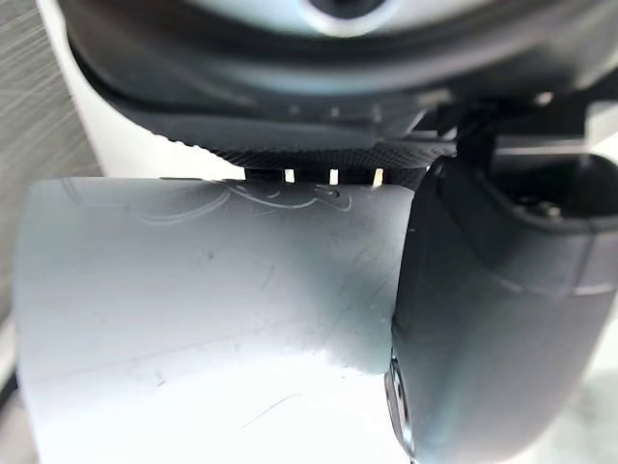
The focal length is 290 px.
Query: What's the spatial distance between the cup at (194, 318) and the spot at pixel (147, 250)?
Result: 0.021 meters.
Query: What's the camera's distance to the cup at (194, 318)?
A) 0.066 meters B) 0.036 meters C) 0.019 meters
Result: A)
Query: Quick one: the spot at pixel (495, 35) or the spot at pixel (273, 408), which is farther out from the camera?
A) the spot at pixel (495, 35) B) the spot at pixel (273, 408)
Result: B)
Query: Determine the distance from the spot at pixel (264, 228) to the spot at pixel (316, 219).
A) 0.028 meters B) 0.015 meters
Result: B)
